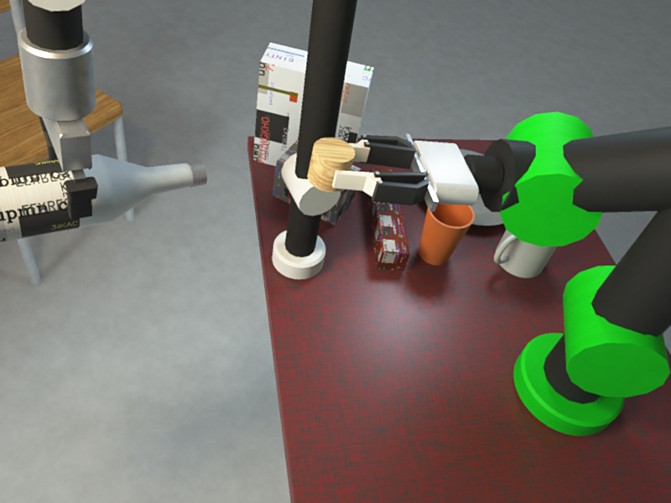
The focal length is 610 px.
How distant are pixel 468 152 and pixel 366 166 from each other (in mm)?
200

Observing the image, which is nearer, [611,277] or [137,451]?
[611,277]

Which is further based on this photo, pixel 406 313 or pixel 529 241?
pixel 406 313

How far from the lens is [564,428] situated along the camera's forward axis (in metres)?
0.798

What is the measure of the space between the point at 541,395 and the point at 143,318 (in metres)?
1.361

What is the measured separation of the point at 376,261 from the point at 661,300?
1.376 ft

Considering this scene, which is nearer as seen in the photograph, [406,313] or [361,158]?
[361,158]

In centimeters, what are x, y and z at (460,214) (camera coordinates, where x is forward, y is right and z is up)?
(95.2, 19.3, 5.8)

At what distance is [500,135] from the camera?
2.798 meters

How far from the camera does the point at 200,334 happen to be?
6.093 feet

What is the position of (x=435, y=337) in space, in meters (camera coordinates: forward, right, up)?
(0.881, 0.144, -0.123)

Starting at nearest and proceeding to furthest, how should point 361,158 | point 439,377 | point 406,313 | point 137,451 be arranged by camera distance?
point 361,158, point 439,377, point 406,313, point 137,451

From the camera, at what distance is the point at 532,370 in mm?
825

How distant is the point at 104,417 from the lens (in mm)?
1642

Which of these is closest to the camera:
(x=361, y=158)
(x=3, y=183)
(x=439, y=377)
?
(x=3, y=183)

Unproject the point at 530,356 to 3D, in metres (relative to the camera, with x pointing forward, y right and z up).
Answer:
(0.841, 0.267, -0.144)

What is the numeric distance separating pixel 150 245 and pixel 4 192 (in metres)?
1.481

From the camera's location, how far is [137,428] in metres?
1.635

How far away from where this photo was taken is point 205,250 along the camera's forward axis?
81.86 inches

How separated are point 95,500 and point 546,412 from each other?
1.182 m

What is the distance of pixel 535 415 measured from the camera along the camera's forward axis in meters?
0.814

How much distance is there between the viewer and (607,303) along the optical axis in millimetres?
695

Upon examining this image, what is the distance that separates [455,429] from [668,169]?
40.4cm
